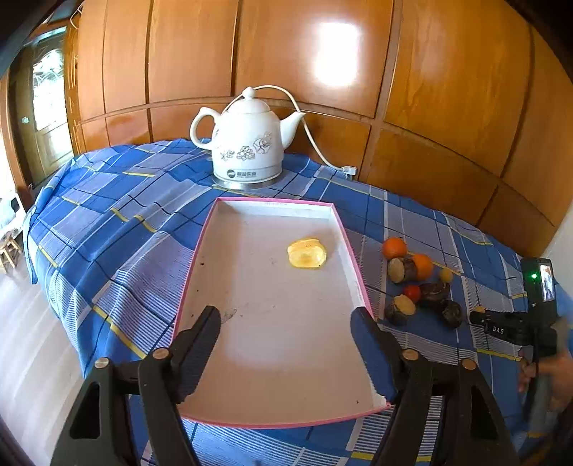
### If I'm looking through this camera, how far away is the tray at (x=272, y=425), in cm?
12.9

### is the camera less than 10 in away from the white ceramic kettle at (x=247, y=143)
No

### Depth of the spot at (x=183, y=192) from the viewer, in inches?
15.3

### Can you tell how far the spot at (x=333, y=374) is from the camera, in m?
0.186

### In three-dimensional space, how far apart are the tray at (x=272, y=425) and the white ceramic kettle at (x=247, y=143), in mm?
403

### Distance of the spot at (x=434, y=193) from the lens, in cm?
47.4

